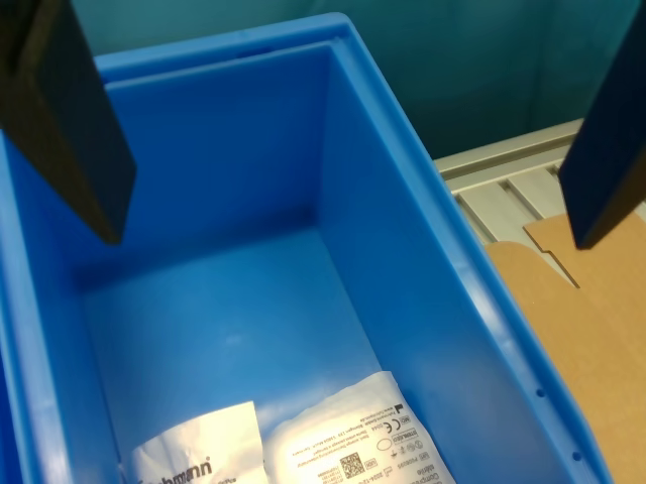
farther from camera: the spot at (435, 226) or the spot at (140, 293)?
The spot at (140, 293)
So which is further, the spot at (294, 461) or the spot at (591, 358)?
The spot at (591, 358)
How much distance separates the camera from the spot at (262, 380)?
29.6 cm
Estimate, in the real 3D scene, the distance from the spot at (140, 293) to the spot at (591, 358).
24.0 cm
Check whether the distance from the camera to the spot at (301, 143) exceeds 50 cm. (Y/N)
N
